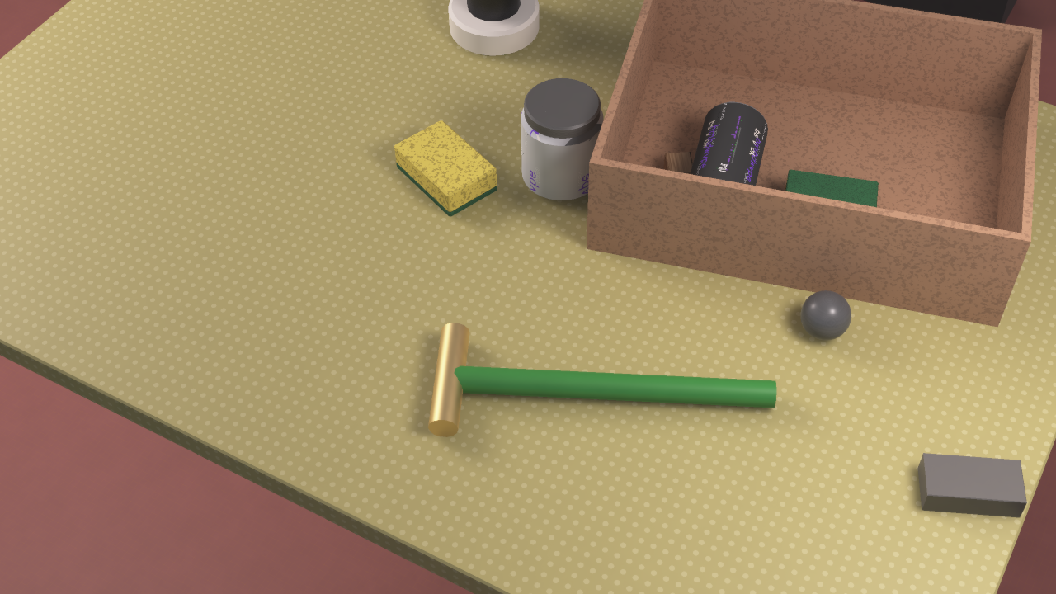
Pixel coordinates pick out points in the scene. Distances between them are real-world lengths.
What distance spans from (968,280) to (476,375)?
0.46 m

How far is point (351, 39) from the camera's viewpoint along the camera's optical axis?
1621 mm

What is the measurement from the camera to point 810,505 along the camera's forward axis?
1.22 metres

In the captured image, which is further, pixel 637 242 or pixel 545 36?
pixel 545 36

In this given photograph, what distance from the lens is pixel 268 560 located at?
222.1 cm

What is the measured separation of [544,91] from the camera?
1.41 meters

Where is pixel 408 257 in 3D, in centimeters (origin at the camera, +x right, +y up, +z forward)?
(-11.8, 3.9, 140.4)

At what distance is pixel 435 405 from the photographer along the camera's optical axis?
1258mm

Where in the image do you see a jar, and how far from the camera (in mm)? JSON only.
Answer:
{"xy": [559, 138], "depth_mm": 1382}

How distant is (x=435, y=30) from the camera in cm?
163.0

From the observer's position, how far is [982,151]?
4.882 feet

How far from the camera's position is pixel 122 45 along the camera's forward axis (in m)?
1.62

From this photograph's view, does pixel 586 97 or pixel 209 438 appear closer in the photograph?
pixel 209 438

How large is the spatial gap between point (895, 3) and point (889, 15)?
1.69 metres

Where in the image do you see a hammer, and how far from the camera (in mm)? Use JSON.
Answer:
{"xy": [572, 384], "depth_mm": 1272}

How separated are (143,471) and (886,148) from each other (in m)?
1.39

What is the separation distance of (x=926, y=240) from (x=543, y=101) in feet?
1.28

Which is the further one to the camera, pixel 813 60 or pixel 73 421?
pixel 73 421

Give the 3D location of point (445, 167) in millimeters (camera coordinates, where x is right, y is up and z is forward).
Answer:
(-84, 132, 1440)
